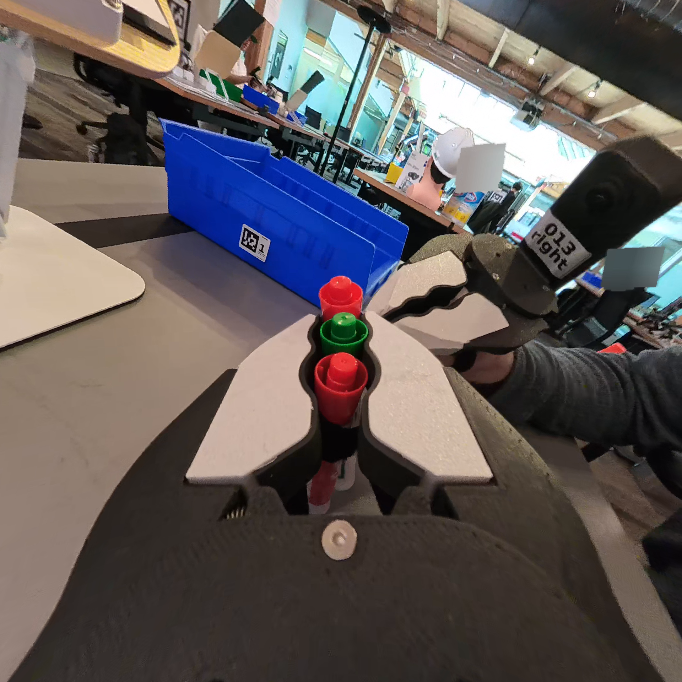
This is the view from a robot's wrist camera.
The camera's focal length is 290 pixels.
The range from the camera to the surface at <52, 441> is fourteen centimetres.
Between the surface at <256, 274> and the surface at <444, 179>, the nearer to the camera turns out to be the surface at <256, 274>.
The camera sees the surface at <650, 184> at a depth of thirteen centimetres.
As the crow flies, the surface at <650, 184> to the surface at <594, 234> is three centimetres.
From the viewpoint, the surface at <421, 124> is farther than the surface at <108, 45> by approximately two hundred seventy-seven centimetres.
The surface at <594, 234> has a depth from the camera of sixteen centimetres.
Between the surface at <52, 441> and the surface at <444, 179>, the distance is one hundred seventy-eight centimetres.
